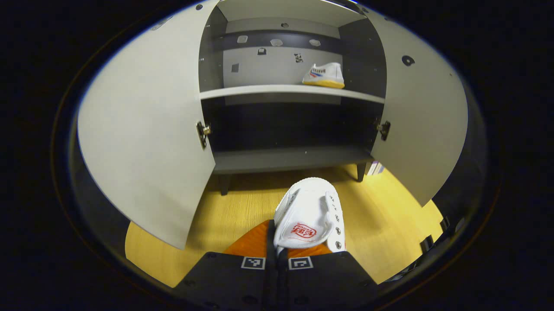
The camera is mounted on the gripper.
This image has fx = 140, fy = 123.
Along the camera's viewing axis, pixel (354,129) is 43.8 cm out.
The distance between the camera and pixel (325,125) comes out to 56.7 cm.
From the lens, pixel (207,202) is about 37.0 cm away.
Comparing pixel (212,242) and pixel (313,149), the more distant object is pixel (313,149).
As the crow flies, pixel (325,125) to pixel (313,149) is 24.7 cm.
Pixel (207,202) lies at a distance from pixel (354,129) of about 57.0 cm.
From the viewpoint of this photo, pixel (345,71) is 41.5 cm away.
